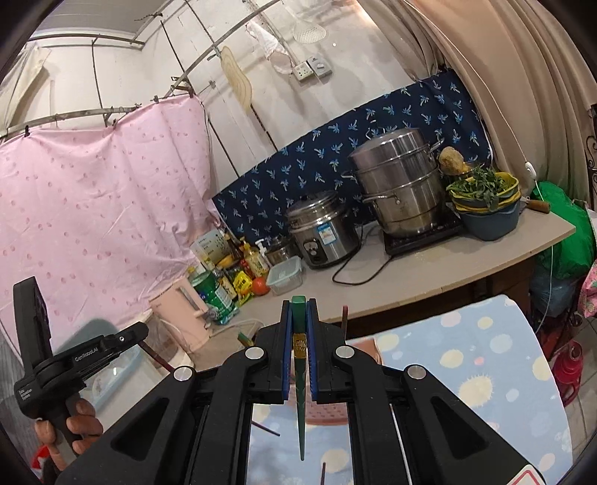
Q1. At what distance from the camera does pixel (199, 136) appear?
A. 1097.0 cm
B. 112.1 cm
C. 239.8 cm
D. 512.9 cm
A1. B.

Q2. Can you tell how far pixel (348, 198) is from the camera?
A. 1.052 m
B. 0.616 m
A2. A.

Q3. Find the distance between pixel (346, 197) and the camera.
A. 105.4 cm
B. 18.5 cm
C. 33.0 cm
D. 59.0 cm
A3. A.

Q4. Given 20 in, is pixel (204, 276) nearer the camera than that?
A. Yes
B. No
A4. B.

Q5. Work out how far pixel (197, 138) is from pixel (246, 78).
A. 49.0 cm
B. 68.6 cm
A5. A.

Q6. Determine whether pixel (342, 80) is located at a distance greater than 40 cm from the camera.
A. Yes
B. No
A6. A.

